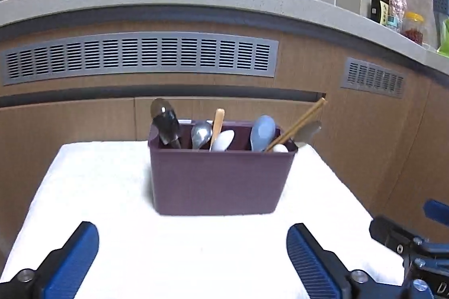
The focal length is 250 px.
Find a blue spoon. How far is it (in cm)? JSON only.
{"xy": [263, 131], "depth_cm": 33.7}
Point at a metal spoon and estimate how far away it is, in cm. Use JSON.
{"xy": [201, 134], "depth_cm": 33.1}
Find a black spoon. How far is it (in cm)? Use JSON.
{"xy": [165, 124], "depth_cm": 33.1}
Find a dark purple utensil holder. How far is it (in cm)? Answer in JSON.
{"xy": [219, 180], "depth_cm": 30.2}
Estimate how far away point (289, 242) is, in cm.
10.7
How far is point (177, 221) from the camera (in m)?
0.323
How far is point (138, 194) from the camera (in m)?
0.367
